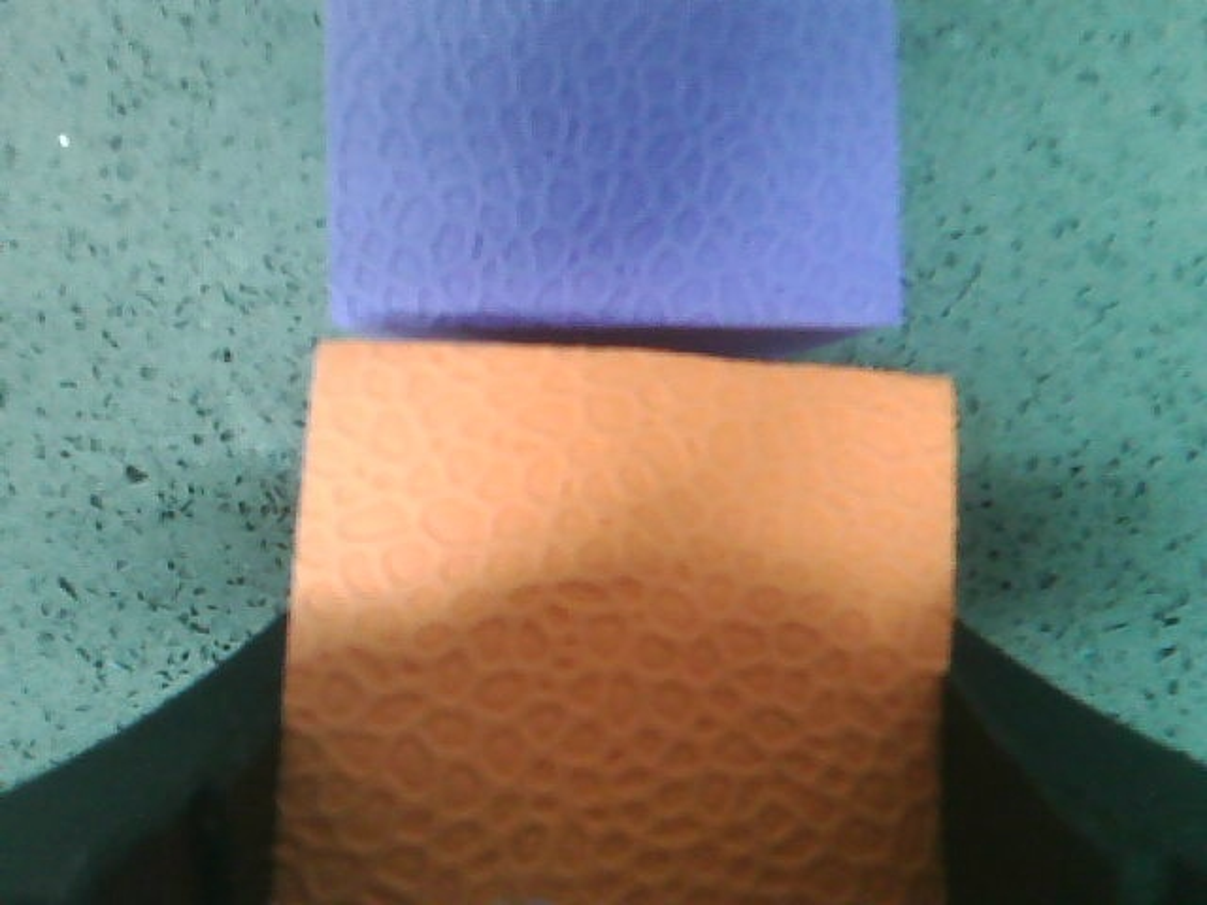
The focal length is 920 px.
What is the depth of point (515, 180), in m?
0.10
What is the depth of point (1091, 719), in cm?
7.9
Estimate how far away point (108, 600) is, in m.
0.15
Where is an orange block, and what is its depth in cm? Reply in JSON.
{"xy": [623, 613], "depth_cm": 8.4}
